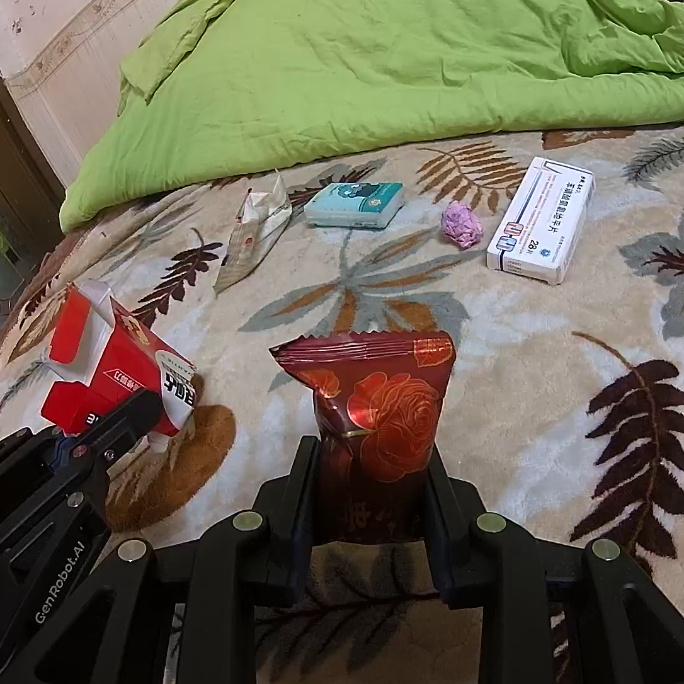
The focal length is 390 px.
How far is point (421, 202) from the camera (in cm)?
31.9
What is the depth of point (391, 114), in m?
0.393
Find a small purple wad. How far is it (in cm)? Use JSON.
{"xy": [460, 231], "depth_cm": 25.5}
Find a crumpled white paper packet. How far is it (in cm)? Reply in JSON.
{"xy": [254, 234], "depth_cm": 31.4}
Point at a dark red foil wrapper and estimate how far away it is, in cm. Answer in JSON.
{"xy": [377, 410], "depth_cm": 9.1}
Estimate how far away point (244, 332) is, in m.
0.268
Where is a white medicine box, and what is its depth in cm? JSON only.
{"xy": [541, 222], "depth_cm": 23.1}
